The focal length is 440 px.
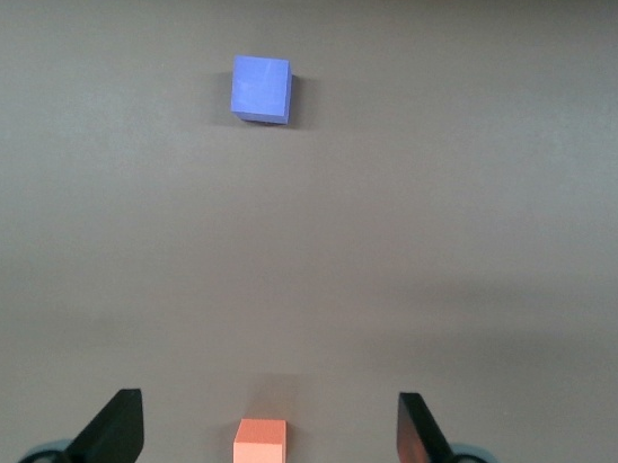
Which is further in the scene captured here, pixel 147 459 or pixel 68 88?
pixel 147 459

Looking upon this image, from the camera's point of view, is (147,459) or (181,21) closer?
(181,21)

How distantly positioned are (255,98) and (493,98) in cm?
28.6

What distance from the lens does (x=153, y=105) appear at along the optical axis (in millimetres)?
534

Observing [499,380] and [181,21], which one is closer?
[181,21]

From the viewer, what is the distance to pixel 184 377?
1.880ft

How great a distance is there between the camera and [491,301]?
55.8cm

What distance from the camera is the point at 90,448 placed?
0.11 metres

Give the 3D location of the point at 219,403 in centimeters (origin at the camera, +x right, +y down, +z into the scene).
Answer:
(-12.0, 23.2, 57.7)

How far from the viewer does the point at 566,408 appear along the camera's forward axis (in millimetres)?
573

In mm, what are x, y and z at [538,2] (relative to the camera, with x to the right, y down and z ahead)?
(270, -270, 520)

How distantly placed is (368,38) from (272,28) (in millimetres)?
115

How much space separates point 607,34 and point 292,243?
17.73 inches

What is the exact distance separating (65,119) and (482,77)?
511 mm

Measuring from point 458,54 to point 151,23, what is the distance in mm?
369

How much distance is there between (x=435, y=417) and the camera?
1.890 feet

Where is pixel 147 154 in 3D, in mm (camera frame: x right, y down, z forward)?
(-201, -95, 540)

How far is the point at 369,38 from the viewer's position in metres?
0.52

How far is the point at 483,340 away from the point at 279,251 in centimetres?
28.9

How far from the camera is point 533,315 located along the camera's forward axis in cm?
56.0

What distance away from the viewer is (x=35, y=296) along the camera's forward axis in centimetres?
56.2
